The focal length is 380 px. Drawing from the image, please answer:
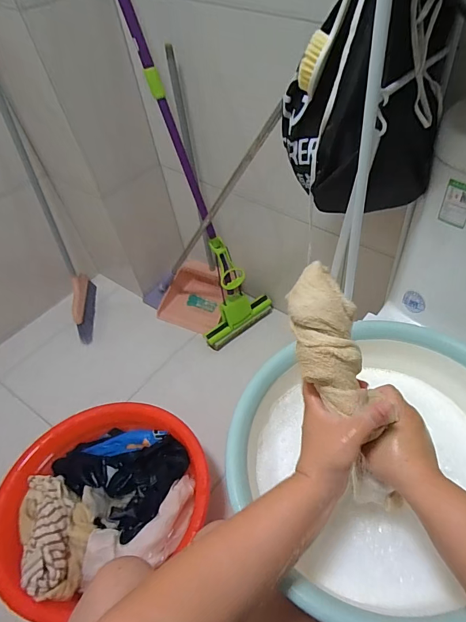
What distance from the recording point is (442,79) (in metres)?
0.643

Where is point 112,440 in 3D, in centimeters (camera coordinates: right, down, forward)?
(-30.1, 33.6, 96.1)

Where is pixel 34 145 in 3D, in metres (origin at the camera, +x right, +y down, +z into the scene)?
(-0.602, -0.493, 1.364)

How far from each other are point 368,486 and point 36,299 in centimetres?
157.2

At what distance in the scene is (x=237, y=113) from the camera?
118.2 centimetres

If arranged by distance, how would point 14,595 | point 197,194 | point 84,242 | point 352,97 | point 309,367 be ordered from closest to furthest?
point 309,367 → point 352,97 → point 14,595 → point 197,194 → point 84,242

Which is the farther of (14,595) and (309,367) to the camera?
(14,595)

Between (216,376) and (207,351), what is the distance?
0.296ft

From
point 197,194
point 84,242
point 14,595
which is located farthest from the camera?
point 84,242

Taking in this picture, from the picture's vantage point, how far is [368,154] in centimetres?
55.2

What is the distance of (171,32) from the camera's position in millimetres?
1044

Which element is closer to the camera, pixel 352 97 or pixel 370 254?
pixel 352 97

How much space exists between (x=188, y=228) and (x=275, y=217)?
344 mm

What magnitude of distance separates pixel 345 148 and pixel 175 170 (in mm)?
951

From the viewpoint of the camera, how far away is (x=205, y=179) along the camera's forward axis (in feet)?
4.138

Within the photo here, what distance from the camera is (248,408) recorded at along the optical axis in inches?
18.89

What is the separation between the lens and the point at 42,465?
92.9 cm

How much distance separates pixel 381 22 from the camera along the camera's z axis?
45.7cm

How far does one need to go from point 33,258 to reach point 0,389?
1.661 feet

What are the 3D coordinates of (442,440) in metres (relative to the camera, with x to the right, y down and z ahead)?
(0.291, 0.181, 0.473)

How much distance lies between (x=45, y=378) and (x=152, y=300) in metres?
0.461

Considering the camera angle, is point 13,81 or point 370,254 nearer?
point 370,254

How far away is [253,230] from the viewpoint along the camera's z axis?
56.75 inches
